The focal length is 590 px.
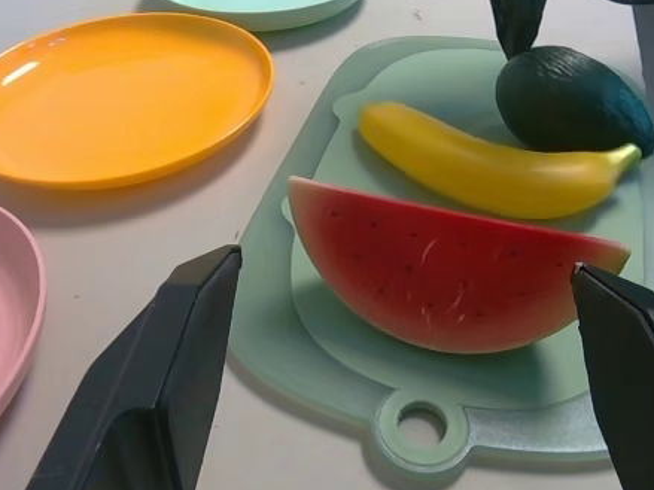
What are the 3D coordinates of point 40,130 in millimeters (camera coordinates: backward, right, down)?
(-380, -180, -73)

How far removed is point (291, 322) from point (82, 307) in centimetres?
10.0

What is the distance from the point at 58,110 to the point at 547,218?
31.6 centimetres

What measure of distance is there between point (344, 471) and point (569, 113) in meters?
0.227

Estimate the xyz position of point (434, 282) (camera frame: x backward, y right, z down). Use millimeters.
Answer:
(-226, 42, 14)

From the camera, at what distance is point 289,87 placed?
1.377 ft

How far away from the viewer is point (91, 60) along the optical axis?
0.440 meters

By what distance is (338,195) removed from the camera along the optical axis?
9.11 inches

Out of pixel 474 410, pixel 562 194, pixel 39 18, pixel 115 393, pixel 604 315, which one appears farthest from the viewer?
pixel 39 18

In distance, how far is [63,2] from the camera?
53.0cm

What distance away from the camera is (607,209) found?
12.04 inches

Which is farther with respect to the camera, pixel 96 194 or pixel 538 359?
pixel 96 194

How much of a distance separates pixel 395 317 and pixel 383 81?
23.1 centimetres

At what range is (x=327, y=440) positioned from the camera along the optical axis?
227 mm

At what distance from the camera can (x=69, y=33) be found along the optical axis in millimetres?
442

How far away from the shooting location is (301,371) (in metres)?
0.246

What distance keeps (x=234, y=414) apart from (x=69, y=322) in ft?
0.313

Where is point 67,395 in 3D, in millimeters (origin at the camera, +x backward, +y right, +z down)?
(-247, -107, 62)

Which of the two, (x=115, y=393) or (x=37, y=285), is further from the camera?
(x=37, y=285)

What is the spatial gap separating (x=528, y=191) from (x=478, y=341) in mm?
108

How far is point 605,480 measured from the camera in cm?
20.8

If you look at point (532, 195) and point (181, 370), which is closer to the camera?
point (181, 370)

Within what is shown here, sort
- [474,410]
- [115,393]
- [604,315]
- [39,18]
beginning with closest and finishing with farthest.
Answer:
[115,393]
[604,315]
[474,410]
[39,18]
